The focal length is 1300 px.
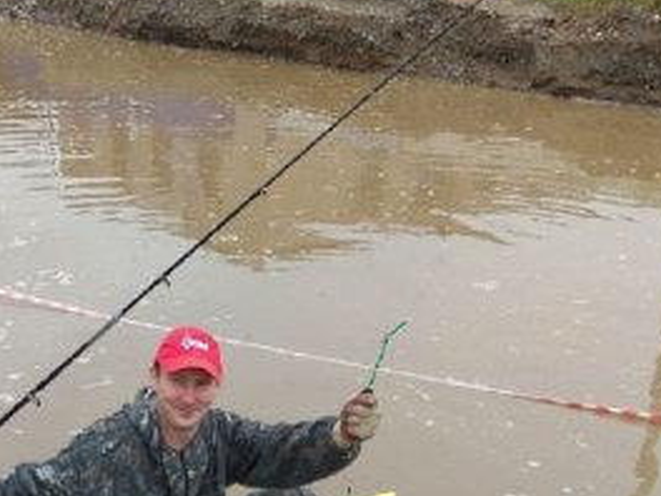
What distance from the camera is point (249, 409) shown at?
693 cm

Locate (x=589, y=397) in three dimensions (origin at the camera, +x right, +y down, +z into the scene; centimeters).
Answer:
(143, 83, 731)

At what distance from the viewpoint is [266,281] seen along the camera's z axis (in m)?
8.79

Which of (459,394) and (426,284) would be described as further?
(426,284)

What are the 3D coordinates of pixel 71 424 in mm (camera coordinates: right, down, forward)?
(-1347, 915, 6635)

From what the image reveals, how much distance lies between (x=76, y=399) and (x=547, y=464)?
2492mm

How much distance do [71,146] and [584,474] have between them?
7.03 metres

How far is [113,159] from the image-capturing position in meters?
11.7

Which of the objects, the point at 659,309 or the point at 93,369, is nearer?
the point at 93,369

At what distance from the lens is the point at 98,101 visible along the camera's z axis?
1418 centimetres

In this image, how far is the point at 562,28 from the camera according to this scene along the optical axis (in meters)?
15.7

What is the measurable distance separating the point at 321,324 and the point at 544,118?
6.67 meters

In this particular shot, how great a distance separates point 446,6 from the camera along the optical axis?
52.8 feet

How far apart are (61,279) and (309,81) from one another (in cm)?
749

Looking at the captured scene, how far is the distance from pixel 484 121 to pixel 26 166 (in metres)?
5.02

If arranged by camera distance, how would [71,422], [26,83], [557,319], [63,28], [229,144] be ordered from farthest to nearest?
[63,28] > [26,83] > [229,144] > [557,319] > [71,422]

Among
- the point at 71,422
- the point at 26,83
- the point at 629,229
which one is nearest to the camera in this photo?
the point at 71,422

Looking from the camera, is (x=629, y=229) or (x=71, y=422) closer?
(x=71, y=422)

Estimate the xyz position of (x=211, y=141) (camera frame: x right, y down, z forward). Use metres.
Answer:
(-1.14, -1.02, 12.55)

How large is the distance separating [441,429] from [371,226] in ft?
11.3

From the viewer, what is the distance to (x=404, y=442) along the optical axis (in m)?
6.63

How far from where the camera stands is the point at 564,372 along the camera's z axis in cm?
761

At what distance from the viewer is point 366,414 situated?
3905 millimetres
